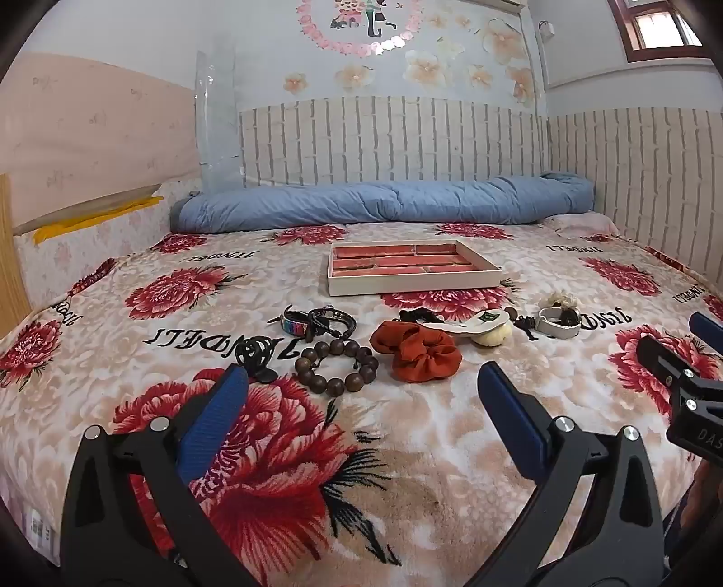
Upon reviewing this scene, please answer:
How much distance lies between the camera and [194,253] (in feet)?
2.755

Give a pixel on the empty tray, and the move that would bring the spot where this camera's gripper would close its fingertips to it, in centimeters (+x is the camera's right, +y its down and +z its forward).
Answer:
[414,285], offset (9.4, -3.9, 35.9)

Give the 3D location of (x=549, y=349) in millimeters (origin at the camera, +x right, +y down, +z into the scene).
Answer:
(255, 85, 311)

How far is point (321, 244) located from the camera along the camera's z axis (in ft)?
2.672

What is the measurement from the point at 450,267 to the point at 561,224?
29.79 inches

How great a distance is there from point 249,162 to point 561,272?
59.68 inches

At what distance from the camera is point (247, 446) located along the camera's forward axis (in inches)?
7.74

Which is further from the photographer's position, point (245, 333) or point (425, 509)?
point (245, 333)

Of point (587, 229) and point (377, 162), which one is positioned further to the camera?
point (377, 162)

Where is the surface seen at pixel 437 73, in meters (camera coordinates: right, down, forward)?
(0.420, -1.177, 1.163)

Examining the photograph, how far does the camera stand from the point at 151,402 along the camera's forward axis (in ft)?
0.755

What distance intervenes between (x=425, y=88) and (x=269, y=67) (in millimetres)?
867

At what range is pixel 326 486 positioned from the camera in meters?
0.167

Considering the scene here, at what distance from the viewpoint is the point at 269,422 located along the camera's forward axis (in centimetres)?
22.6

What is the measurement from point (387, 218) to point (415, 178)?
1.691 ft

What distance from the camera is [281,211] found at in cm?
104.0

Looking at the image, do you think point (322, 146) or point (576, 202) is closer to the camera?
point (576, 202)

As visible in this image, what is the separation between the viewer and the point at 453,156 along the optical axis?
136.2 centimetres
